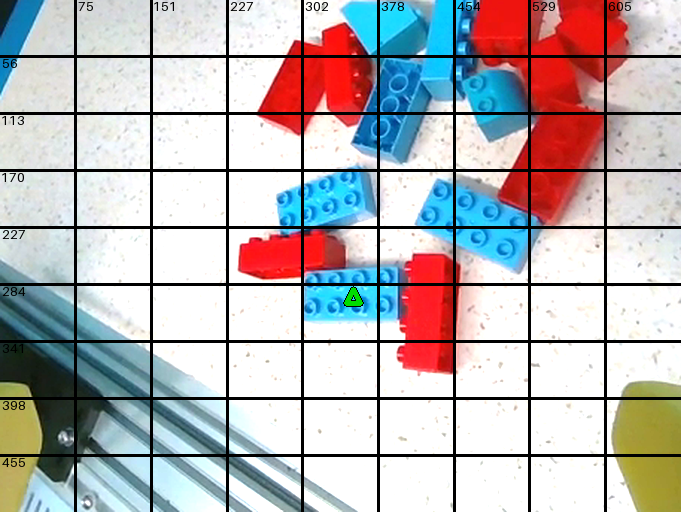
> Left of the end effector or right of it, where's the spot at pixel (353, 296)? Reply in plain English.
right
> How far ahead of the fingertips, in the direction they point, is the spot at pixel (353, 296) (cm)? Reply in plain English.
The spot at pixel (353, 296): 22.1 centimetres.
